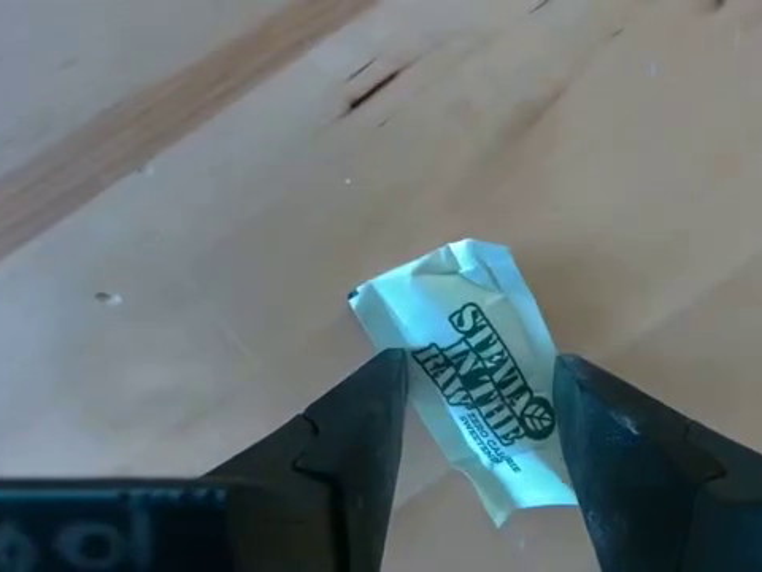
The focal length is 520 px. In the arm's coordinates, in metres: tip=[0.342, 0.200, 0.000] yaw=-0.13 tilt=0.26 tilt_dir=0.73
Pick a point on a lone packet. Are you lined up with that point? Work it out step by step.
Lone packet: at (473, 374)
Going straight down, the gripper lands at: (486, 380)
Error right in the image ≈ -0.004 m
Error up in the image ≈ 0.002 m
Image right, in the arm's axes = (cos(yaw), sin(yaw)) = (cos(-0.13), sin(-0.13)) = (0.992, -0.130)
Image up, in the arm's axes = (-sin(yaw), cos(yaw)) = (0.130, 0.992)
Move = error right × image right + error up × image up = -0.004 × (0.992, -0.130) + 0.002 × (0.130, 0.992) = (-0.004, 0.003) m
Target = tip + move = (0.342, 0.200) + (-0.004, 0.003) = (0.338, 0.203) m
Distance to move = √((-0.004)² + 0.003²) = 0.005 m
Lined up (within 0.02 m)? 0.005 < 0.02, so yes
